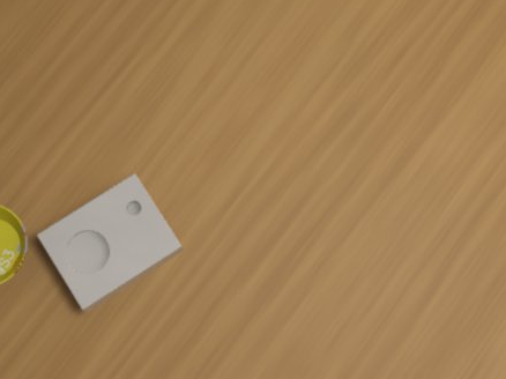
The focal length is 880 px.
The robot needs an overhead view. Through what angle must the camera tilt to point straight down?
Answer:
11°
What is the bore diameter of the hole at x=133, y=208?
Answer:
9 millimeters
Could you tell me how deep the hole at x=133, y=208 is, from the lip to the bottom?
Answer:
6 millimeters
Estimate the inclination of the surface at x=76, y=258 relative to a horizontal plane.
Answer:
0°
